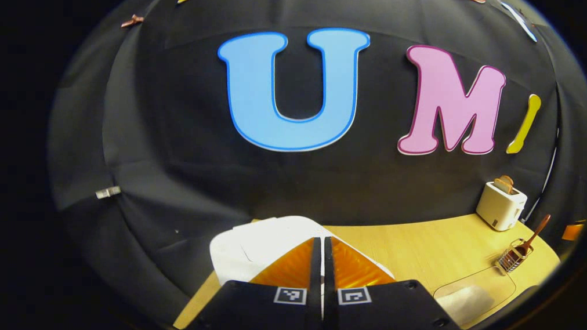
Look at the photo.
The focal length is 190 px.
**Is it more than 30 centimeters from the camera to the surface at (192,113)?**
Yes.

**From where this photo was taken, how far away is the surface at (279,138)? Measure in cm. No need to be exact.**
42 centimeters, roughly.

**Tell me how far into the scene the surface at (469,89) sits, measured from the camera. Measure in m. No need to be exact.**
About 0.26 meters from the camera.

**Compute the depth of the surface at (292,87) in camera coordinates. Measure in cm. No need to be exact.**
About 36 centimeters from the camera.

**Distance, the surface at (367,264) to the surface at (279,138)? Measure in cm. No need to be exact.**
Approximately 36 centimeters.

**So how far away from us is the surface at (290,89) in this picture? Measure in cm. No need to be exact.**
36 centimeters from the camera.

